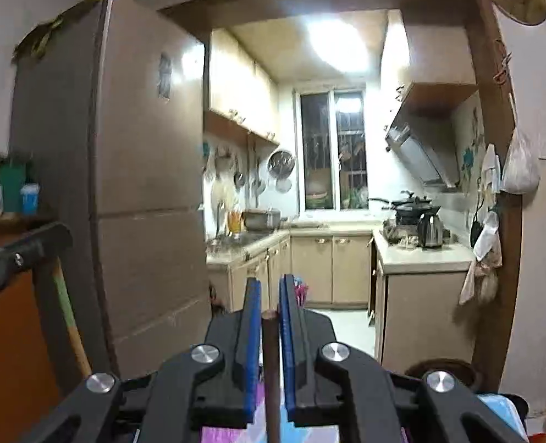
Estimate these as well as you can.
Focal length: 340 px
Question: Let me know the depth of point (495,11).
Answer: 1.03 metres

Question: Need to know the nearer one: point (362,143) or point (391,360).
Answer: point (391,360)

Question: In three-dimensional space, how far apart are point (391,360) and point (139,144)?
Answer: 1.55 metres

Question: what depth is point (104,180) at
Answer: 0.84 metres

